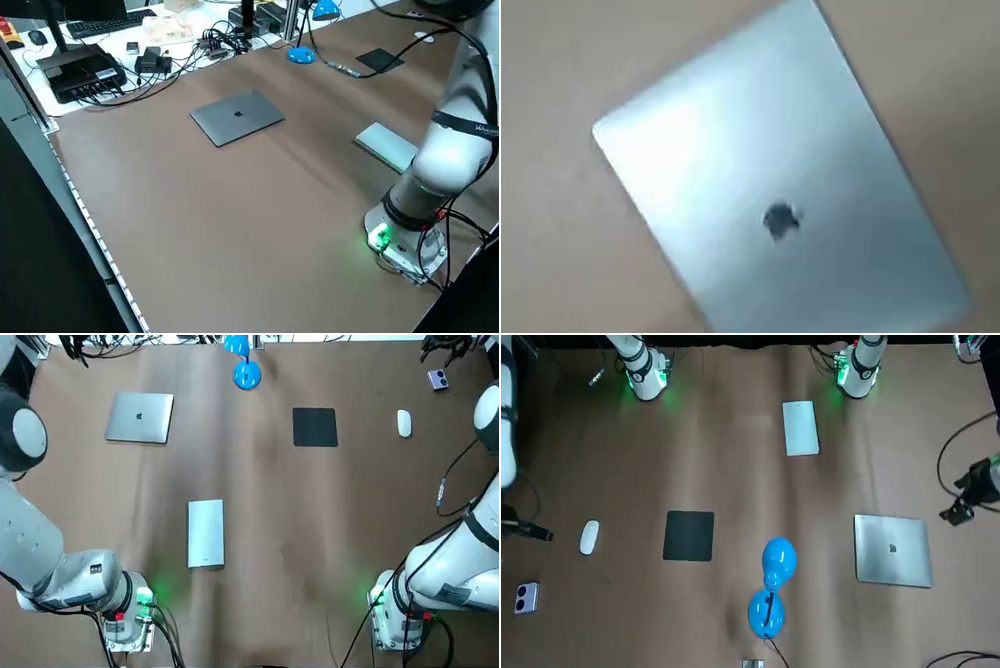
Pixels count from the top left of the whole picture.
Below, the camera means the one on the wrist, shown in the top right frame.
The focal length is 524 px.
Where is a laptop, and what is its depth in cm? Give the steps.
Position in the image: (784, 202)
Opposite edges: (671, 265), (891, 147)
Span in the image = √((891 - 671)² + (265 - 147)²) = 250 px
True span ≈ 22.2 cm
Depth = focal length · true span / span in the image = 524 · 22.2 / 250 = 46.5 cm
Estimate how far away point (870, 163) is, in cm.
45.0
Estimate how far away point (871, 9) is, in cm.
42.5
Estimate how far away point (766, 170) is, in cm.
45.9
